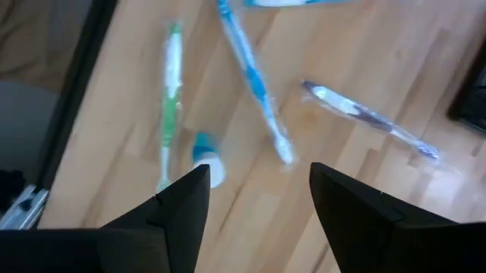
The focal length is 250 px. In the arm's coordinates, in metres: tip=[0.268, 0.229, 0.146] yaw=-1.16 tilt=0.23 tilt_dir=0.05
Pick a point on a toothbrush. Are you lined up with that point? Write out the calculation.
Toothbrush: pixel (233, 30)
Going straight down, the gripper lands at: (239, 130)
Error right in the picture ~ -0.007 m
Error up in the picture ~ 0.100 m
Picture right, in the arm's axes = (cos(yaw), sin(yaw)) = (cos(-1.16), sin(-1.16)) = (0.399, -0.917)
Picture up, in the arm's axes = (-sin(yaw), cos(yaw)) = (0.917, 0.399)
Move = error right * picture right + error up * picture up = -0.007 * (0.399, -0.917) + 0.100 * (0.917, 0.399) = (0.089, 0.046) m
Goal = tip + move = (0.268, 0.229) + (0.089, 0.046) = (0.357, 0.275) m
Distance to move = sqrt(0.089**2 + 0.046**2) = 0.100 m
Lined up (within 0.02 m)? 0.100 >= 0.02, so no
